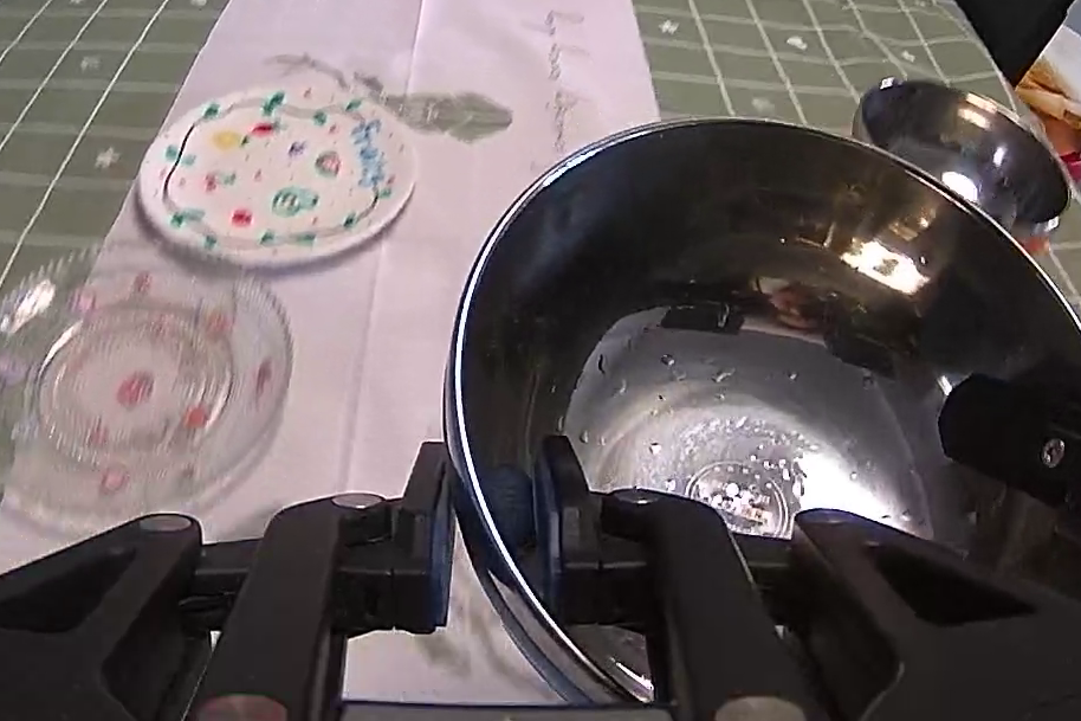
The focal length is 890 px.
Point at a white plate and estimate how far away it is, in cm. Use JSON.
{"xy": [266, 173], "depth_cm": 45.7}
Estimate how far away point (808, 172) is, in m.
0.20
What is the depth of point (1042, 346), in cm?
17.6
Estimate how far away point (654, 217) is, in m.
0.19
